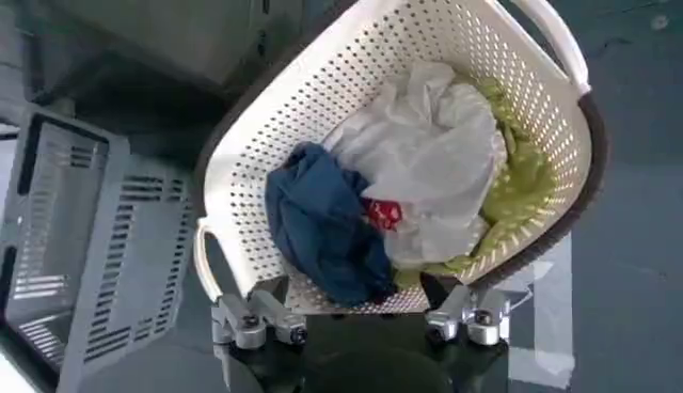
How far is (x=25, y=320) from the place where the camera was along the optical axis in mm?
697

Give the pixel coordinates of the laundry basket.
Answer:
[321, 97]

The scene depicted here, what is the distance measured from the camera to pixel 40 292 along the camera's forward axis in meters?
0.724
